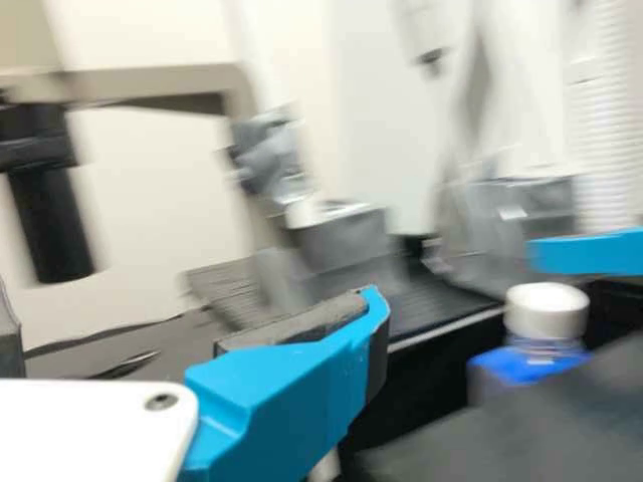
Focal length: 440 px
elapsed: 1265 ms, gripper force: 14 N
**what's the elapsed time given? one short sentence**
The elapsed time is 1265 ms.

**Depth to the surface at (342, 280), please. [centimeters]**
Approximately 34.6 centimeters.

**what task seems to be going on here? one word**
Grasping

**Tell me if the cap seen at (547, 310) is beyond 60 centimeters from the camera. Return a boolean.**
False

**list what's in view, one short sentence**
Blue gripper fingers with dark pads, a white-topped bottle, a black cylinder on a beige frame, grey plastic-looking wrapped items and a white ribbed hose.

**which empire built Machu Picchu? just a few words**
The Inca Empire

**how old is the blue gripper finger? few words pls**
Can't tell from the photo.

